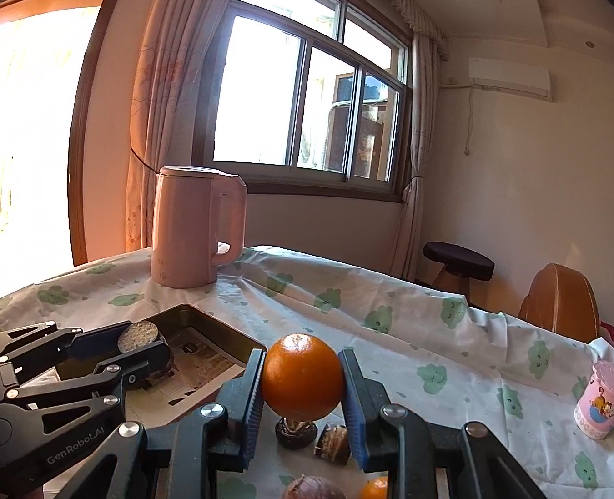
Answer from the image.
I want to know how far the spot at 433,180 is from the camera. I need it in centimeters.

237.3 centimeters.

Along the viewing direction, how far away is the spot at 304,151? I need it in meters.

1.651 meters.

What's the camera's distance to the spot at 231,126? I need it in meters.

1.287 meters.

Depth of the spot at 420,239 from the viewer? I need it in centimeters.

247.4 centimeters.

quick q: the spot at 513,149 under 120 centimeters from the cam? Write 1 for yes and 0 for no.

0

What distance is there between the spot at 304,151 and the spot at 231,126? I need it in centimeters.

51.2 centimeters.

